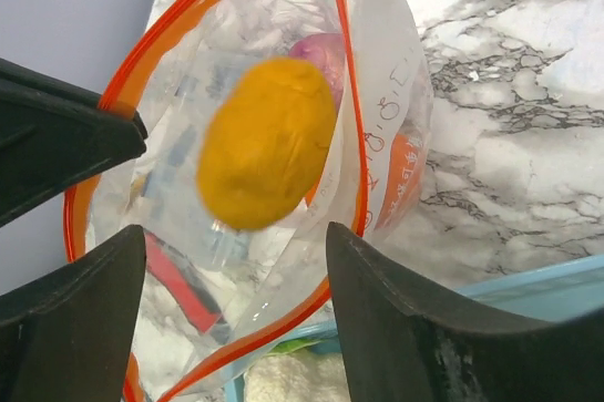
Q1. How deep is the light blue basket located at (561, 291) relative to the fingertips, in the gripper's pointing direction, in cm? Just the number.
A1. 3.0

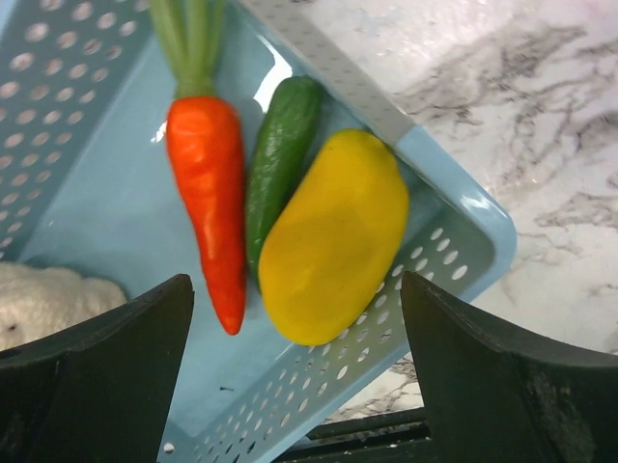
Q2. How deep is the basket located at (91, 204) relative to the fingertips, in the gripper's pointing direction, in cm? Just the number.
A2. 9.7

